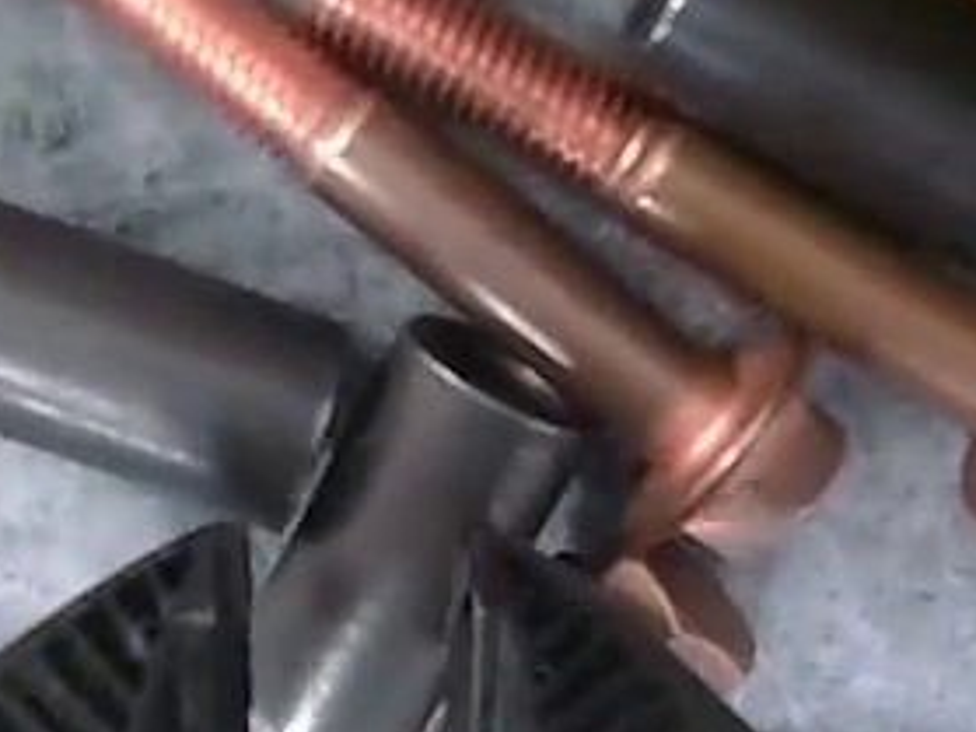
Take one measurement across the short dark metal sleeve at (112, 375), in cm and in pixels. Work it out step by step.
Physical size ≈ 1.8 cm
Edge pixels: (83, 461), (154, 256)
Size in pixels = √((154 − 83)² + (461 − 256)²) = 217 px
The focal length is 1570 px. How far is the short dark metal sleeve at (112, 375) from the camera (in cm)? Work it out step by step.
Distance from the camera = focal length × physical size ÷ size in pixels = 1570 × 1.8 ÷ 217 = 13.0 cm
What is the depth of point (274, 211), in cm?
13.2
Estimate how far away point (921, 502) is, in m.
0.131
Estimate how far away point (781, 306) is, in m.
0.125
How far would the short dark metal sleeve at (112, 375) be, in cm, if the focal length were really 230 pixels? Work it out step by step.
Distance from the camera = focal length × physical size ÷ size in pixels = 230 × 1.8 ÷ 217 = 1.9 cm
